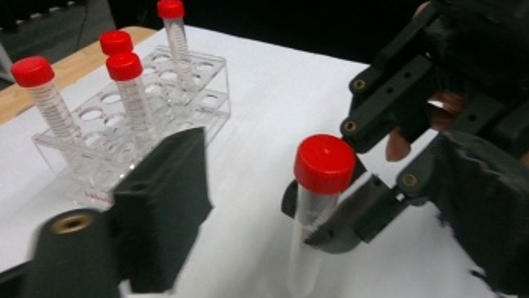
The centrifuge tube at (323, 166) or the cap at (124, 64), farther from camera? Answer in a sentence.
The cap is the more distant one.
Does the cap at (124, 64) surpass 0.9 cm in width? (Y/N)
Y
